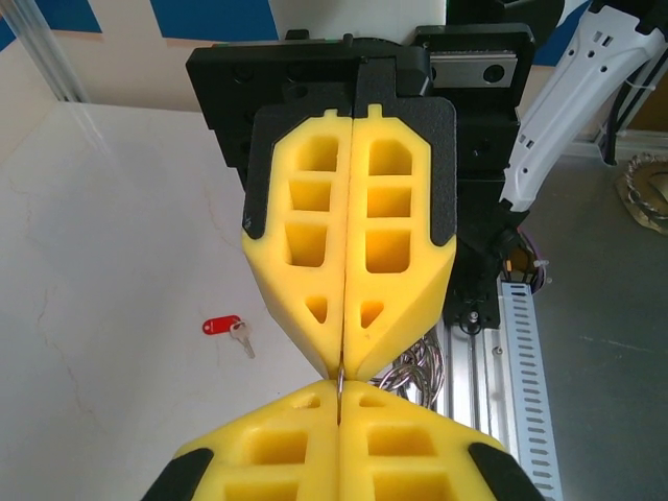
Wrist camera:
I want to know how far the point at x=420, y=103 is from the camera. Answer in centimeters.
10.5 cm
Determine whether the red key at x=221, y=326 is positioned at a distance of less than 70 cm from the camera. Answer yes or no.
Yes
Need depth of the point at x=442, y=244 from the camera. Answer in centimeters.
9.3 cm
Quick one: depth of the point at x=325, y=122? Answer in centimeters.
10.7 cm
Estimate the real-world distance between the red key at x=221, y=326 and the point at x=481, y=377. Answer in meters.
0.328 m
